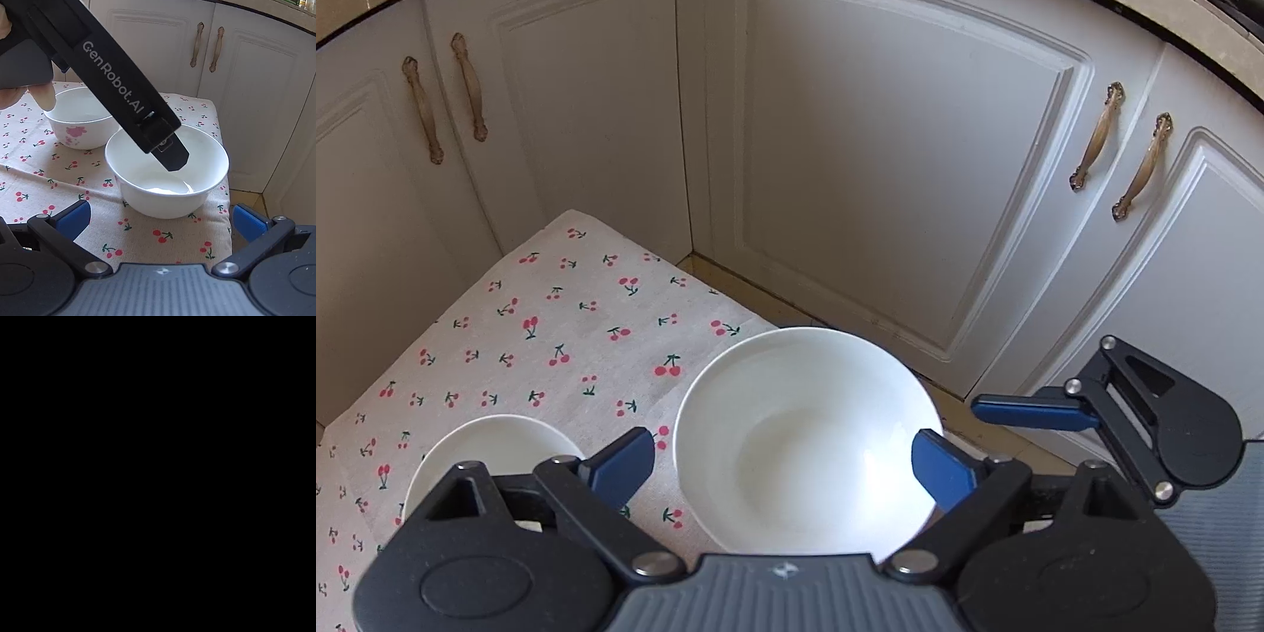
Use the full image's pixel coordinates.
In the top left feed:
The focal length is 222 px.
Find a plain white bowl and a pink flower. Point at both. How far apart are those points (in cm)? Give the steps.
Plain white bowl: at (167, 183), depth ≈ 23.6 cm
Pink flower: at (75, 132), depth ≈ 23.0 cm
Offset across the image ≈ 11.5 cm
Depth offset = 23.6 − 23.0 = 0.6 cm
Distance = √(offset across the image² + depth offset²) = √(11.5² + 0.6²) = 11.5 cm
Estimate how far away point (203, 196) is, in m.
0.167
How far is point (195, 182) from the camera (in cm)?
22.9
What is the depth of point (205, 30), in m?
0.559
